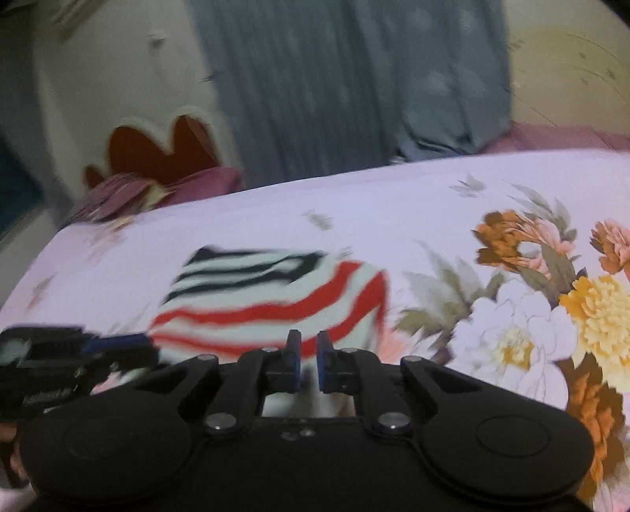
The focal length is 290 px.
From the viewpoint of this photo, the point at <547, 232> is 258 millimetres away.
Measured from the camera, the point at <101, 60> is 1214 millimetres away.
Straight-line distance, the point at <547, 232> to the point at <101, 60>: 2407 millimetres.
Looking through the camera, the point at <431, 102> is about 1114 millimetres away.
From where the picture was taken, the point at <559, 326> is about 180 millimetres away.
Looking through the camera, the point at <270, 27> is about 1041 millimetres away.
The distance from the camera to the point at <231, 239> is 420 millimetres.
